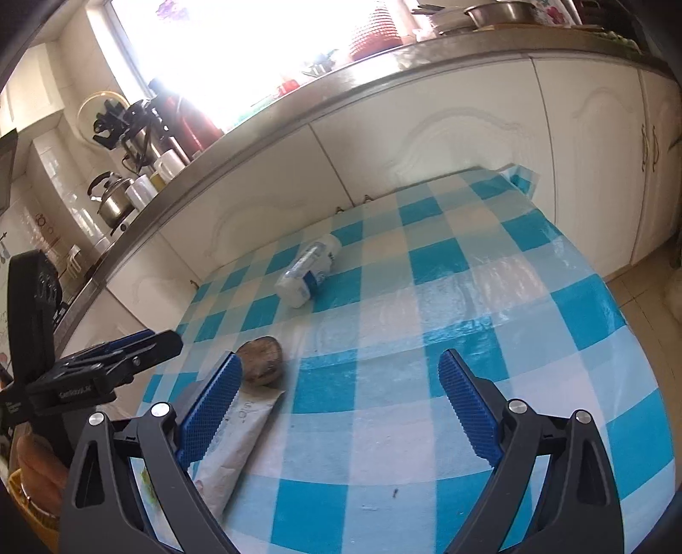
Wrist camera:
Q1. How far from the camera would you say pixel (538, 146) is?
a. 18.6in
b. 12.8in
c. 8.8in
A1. b

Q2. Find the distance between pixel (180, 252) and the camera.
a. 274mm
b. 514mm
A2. b

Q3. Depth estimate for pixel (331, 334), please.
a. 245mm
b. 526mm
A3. a

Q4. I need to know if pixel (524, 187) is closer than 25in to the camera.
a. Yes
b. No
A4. a

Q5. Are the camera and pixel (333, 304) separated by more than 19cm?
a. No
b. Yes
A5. b

